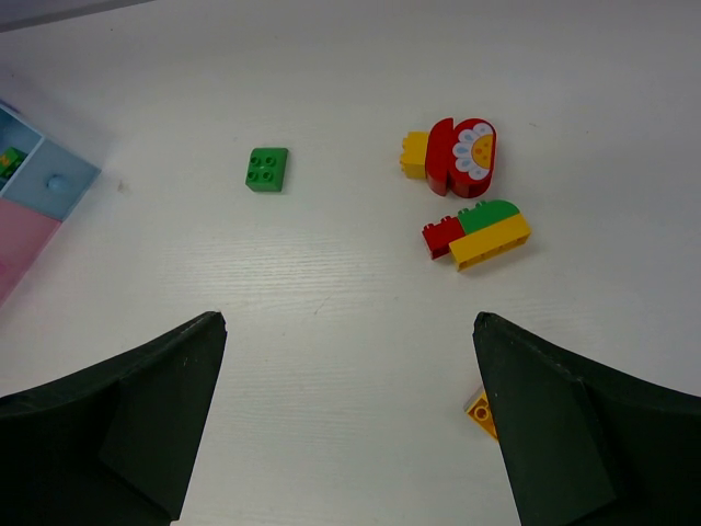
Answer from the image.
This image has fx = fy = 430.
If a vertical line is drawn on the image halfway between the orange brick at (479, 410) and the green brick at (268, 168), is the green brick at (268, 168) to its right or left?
left

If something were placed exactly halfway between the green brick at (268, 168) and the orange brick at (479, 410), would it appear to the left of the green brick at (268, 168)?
no

